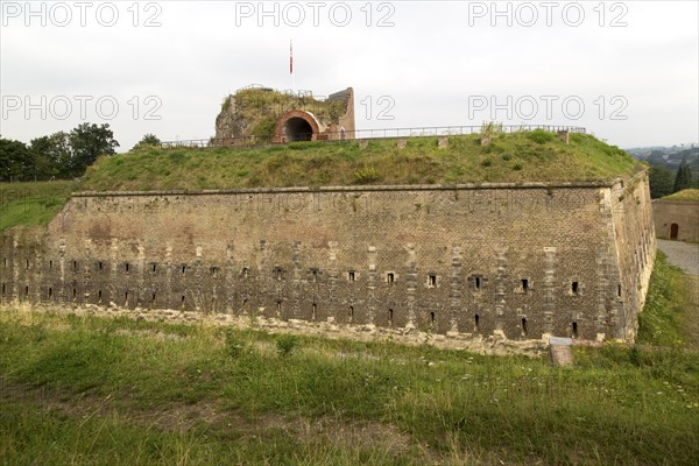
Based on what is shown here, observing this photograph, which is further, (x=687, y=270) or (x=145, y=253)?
(x=687, y=270)

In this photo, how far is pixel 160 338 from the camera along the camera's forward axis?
14.5 m

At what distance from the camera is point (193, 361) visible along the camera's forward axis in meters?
10.2

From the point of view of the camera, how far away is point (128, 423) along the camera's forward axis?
754 cm

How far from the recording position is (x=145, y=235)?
20.1 m

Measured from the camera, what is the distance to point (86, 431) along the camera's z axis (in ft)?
23.3

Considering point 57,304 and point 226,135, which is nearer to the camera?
point 57,304

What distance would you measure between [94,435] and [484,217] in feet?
40.2

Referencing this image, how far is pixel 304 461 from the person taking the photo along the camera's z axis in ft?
20.0

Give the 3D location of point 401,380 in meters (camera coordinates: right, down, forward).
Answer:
(0.97, 2.76, 9.13)

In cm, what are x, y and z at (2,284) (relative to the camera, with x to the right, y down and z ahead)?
(-1608, 240, 2266)

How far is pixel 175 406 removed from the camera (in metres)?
8.47

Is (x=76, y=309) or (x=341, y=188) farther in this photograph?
(x=76, y=309)

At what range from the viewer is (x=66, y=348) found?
35.6 ft

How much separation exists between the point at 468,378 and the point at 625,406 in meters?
2.83

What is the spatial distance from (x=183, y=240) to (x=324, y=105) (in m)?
11.0

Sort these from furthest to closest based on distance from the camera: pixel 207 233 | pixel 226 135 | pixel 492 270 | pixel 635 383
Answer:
pixel 226 135 → pixel 207 233 → pixel 492 270 → pixel 635 383

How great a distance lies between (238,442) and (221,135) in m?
23.1

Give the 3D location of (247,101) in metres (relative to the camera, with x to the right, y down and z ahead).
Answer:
(-5.55, -7.14, 26.59)

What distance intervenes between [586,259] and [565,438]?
30.2ft

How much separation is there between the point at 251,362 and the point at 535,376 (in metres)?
5.84

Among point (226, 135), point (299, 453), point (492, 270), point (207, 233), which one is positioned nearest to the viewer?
point (299, 453)

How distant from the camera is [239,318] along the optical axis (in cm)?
1834
